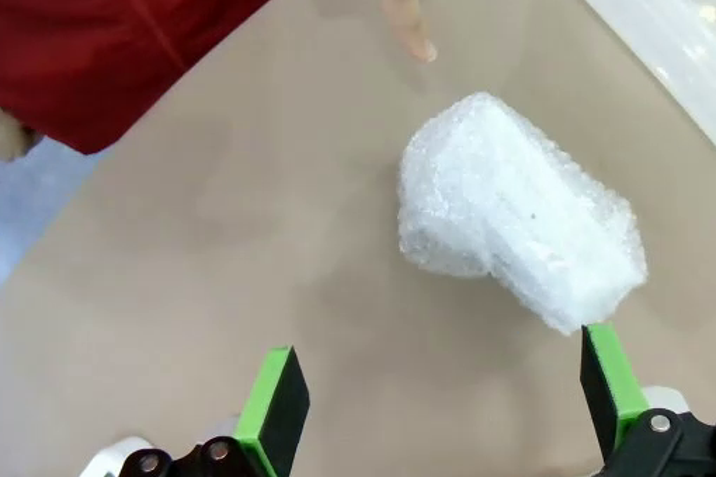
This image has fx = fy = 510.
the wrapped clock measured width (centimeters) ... 8.6
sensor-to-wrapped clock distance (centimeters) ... 26.2
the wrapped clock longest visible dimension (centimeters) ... 14.8
